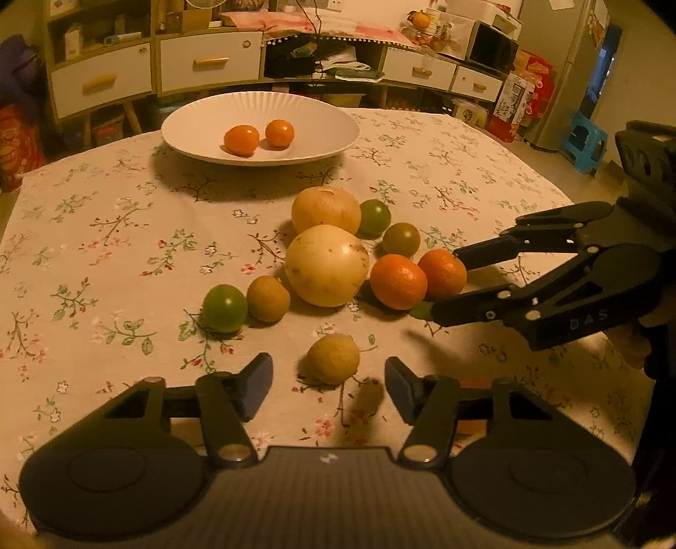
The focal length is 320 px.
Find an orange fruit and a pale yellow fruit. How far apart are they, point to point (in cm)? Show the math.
Orange fruit: pixel (397, 281), depth ≈ 18.9 cm
Pale yellow fruit: pixel (334, 206), depth ≈ 21.1 cm
Difference across the image ≈ 6.4 cm
Depth difference = 21.1 - 18.9 = 2.2 cm
Straight-line distance = √(difference across the image² + depth difference²) = √(6.4² + 2.2²) = 6.8 cm
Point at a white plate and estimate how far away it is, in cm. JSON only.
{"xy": [195, 128], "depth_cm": 29.5}
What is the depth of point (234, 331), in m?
0.177
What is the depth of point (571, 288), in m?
0.115
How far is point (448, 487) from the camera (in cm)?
4.6
